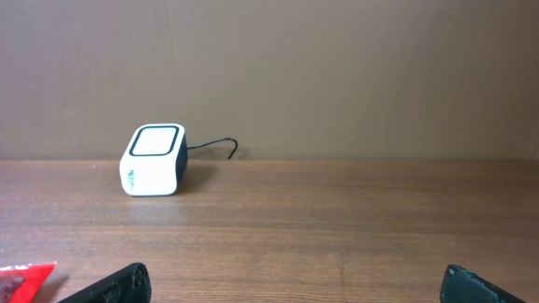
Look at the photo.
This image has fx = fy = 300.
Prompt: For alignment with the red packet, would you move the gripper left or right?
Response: Left

